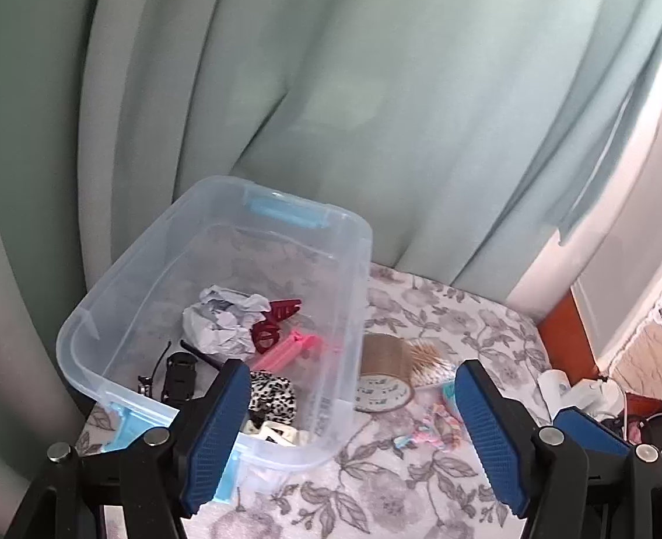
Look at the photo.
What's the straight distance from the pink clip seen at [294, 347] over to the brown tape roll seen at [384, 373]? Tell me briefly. Roughly 122 millimetres in a straight line.
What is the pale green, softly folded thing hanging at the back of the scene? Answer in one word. Curtain
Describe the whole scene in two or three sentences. A clear plastic bin with light blue latches sits on a floral-patterned surface in front of pale green drapes, holding crumpled paper and small items in black, red, pink and spotted black and white. A roll of brown tape and some small colorful items lie beside the bin. Black gripper fingers with blue pads reach in from the bottom of the view.
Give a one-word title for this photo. Sorting
